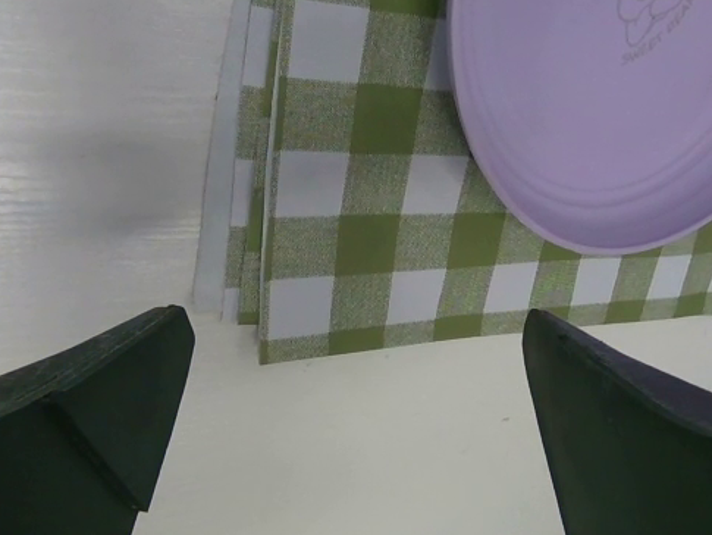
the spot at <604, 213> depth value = 25 cm
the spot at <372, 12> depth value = 18 cm
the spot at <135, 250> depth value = 19 cm
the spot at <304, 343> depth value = 23 cm
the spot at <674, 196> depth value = 25 cm
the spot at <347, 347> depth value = 24 cm
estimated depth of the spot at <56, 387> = 9 cm
